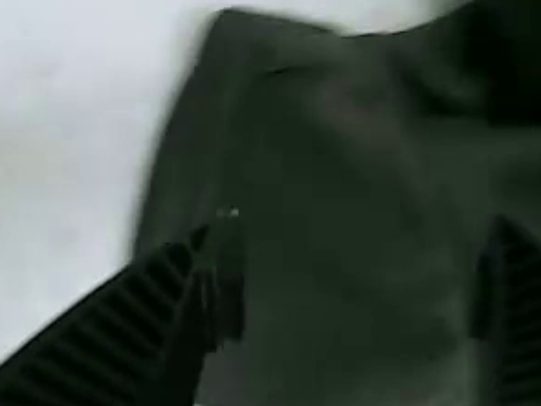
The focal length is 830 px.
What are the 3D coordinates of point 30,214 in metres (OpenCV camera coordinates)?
(-0.071, 0.003, 0.246)

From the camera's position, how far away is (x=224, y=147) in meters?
0.225

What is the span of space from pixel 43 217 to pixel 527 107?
0.140 m

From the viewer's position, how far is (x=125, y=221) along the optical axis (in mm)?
241

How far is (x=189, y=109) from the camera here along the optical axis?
22.9 cm

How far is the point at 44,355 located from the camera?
0.329 ft

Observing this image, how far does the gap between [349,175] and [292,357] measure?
0.054 metres

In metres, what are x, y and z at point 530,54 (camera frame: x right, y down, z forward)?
(0.066, -0.038, 0.207)

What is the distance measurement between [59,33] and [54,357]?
0.155 m

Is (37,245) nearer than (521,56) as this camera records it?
No

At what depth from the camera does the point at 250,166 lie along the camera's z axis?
22.1cm

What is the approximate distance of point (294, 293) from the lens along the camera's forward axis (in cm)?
22.8

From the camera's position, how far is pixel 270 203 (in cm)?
22.1

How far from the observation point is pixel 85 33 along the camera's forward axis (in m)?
0.235

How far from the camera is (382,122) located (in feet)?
0.699

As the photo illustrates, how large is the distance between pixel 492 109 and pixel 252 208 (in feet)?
0.225

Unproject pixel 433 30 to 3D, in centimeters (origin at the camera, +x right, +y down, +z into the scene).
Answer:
(4.3, -4.5, 21.5)

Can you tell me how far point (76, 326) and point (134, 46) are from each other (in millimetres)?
141

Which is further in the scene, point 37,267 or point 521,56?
point 37,267
